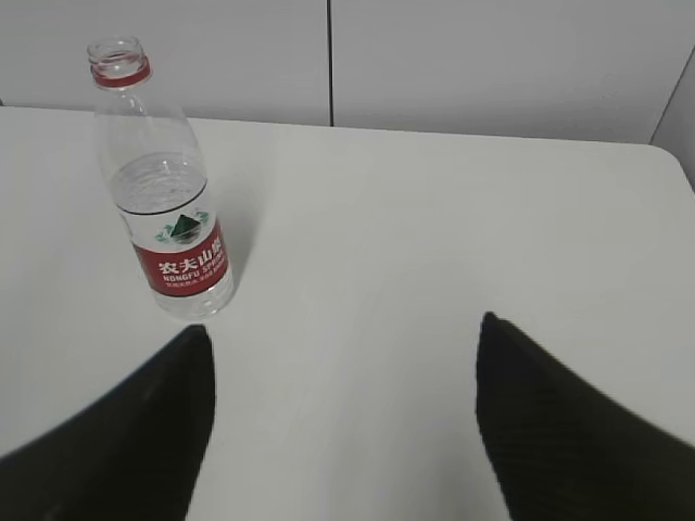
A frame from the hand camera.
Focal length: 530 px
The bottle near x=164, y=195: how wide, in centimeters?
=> 6.2 cm
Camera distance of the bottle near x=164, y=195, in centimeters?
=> 34.9 cm
